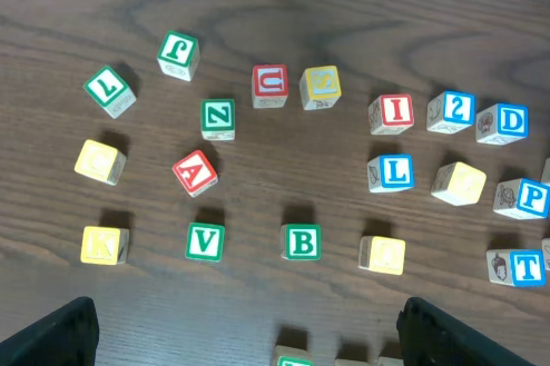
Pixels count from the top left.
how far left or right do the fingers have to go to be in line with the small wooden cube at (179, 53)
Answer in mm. Left by 59mm.
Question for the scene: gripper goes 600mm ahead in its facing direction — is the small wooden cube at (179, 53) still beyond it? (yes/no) No.
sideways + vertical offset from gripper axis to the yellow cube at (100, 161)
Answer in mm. Left by 124mm, then down by 41mm.
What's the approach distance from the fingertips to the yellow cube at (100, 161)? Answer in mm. ~218mm.
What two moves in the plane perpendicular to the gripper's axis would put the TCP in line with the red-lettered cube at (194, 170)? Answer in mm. Left by 44mm, then down by 49mm.
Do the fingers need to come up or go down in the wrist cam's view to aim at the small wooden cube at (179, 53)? Up.
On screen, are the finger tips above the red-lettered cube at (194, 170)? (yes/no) No.
